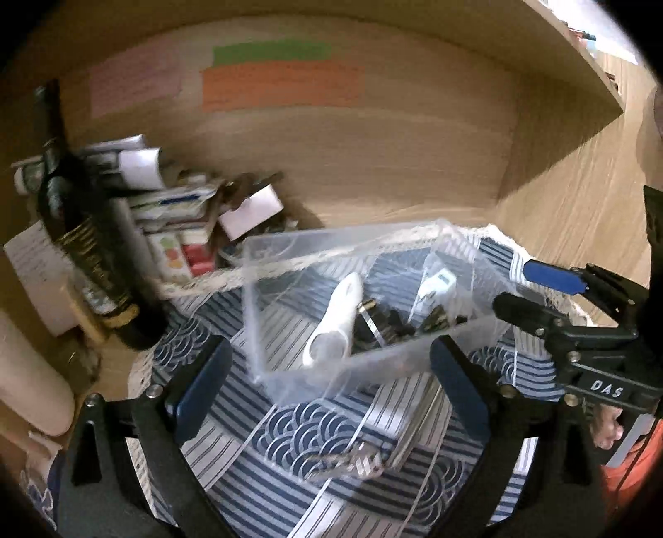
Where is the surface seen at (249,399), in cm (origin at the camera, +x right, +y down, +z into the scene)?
(-7.2, 11.6, 19.3)

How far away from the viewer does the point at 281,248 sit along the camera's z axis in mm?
282

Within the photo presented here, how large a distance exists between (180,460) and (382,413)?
189mm

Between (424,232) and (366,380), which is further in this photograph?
(424,232)

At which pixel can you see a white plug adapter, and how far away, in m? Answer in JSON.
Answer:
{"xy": [435, 286], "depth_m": 0.275}

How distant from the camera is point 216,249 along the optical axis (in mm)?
282

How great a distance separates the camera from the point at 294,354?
23.8 cm

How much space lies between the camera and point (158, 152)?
0.564ft

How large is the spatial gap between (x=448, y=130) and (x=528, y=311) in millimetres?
332

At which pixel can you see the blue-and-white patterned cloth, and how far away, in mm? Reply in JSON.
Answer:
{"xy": [315, 431], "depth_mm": 179}

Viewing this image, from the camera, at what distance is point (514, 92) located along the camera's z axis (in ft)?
0.930

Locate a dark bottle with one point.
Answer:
[83, 232]

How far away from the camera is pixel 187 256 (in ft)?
0.826

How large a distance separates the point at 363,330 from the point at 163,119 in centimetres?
35.6

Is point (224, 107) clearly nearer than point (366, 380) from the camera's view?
No

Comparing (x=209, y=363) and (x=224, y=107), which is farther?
(x=224, y=107)

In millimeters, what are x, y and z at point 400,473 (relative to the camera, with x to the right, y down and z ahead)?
(56, 167, 151)

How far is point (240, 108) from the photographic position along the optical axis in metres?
0.257

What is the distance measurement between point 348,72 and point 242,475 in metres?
0.439

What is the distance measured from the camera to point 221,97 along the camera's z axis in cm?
24.0
